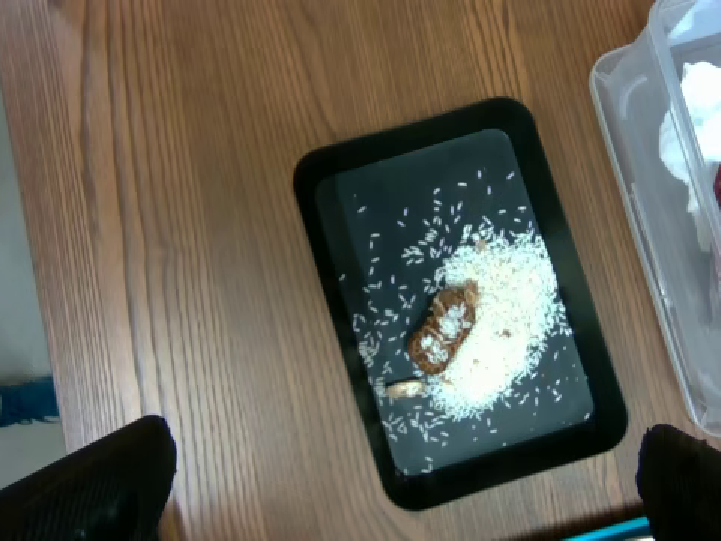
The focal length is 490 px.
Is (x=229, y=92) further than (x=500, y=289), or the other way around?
(x=229, y=92)

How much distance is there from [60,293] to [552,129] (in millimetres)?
421

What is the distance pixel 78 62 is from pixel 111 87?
3.6 cm

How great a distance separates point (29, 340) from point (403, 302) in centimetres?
123.7

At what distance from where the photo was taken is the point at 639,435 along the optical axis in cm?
36.9

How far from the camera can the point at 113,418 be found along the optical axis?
0.406 metres

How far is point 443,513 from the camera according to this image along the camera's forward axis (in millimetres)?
379

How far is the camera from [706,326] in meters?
0.363

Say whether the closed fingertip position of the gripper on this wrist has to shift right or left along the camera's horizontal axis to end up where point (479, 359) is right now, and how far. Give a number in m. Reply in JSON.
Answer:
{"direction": "right", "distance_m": 0.085}

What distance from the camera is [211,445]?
39.8cm

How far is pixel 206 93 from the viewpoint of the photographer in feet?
1.364

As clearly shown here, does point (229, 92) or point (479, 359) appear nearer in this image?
point (479, 359)

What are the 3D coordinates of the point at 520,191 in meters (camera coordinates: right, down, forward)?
(0.131, -0.064, 0.387)

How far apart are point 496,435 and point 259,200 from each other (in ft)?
0.879

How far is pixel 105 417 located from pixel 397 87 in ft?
1.162

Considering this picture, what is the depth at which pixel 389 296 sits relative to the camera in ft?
1.282

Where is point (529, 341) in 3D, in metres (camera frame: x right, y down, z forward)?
(0.135, 0.057, 0.377)

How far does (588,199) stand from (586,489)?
234 mm

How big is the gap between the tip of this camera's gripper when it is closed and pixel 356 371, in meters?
0.295

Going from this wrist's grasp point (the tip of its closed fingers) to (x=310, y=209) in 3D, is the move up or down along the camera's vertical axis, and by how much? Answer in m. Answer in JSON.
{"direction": "up", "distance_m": 0.083}

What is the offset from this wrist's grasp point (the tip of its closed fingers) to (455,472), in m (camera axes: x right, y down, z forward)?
(0.067, 0.126, 0.284)

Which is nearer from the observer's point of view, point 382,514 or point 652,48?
point 652,48

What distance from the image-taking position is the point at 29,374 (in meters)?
1.274

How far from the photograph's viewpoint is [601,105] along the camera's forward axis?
38.3 cm

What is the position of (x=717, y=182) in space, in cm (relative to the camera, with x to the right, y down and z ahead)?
(27.8, -6.9, 35.2)
